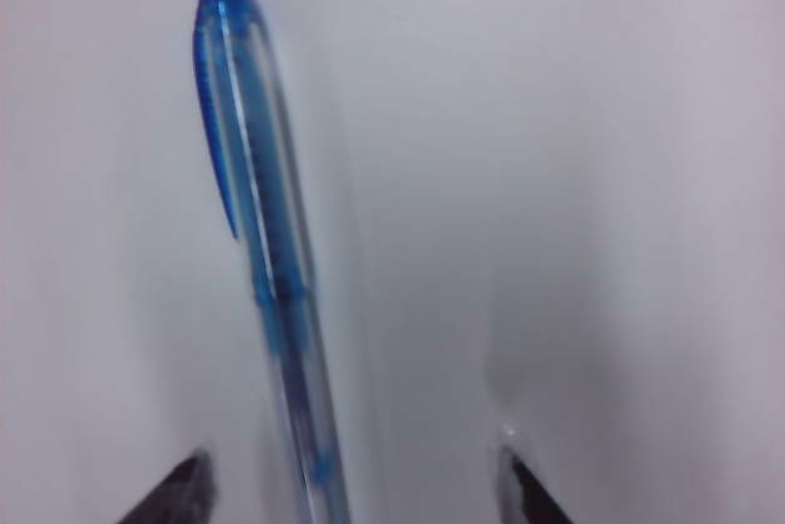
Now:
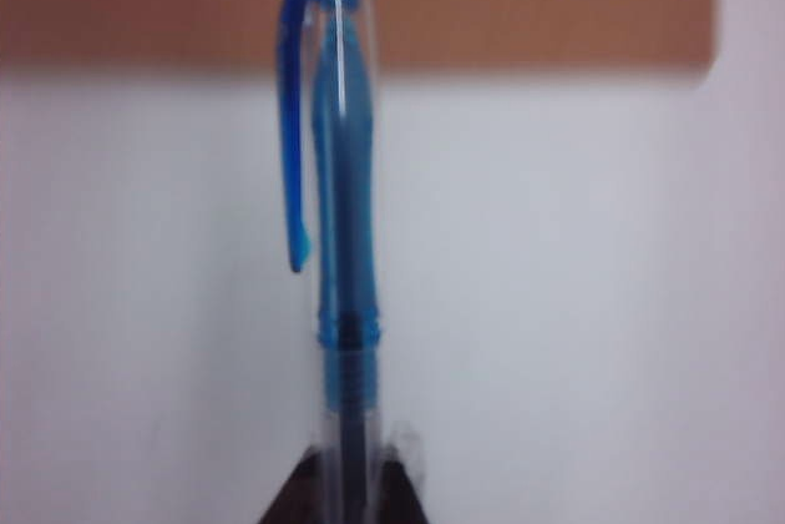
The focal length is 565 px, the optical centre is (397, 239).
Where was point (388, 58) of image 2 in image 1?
out of view
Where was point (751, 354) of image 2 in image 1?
out of view
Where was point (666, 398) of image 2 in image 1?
out of view
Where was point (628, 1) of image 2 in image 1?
out of view
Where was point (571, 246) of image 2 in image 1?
out of view
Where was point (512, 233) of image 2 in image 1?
out of view
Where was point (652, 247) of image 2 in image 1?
out of view
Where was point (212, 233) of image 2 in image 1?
out of view
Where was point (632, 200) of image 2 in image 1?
out of view
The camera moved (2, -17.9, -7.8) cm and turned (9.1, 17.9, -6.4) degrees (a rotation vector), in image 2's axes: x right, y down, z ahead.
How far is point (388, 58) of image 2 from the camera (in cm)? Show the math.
In image 1: out of view, so can't triangulate
Estimated depth: about 20.0 cm
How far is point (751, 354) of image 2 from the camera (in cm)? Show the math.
In image 1: out of view, so can't triangulate
Estimated depth: about 23.2 cm
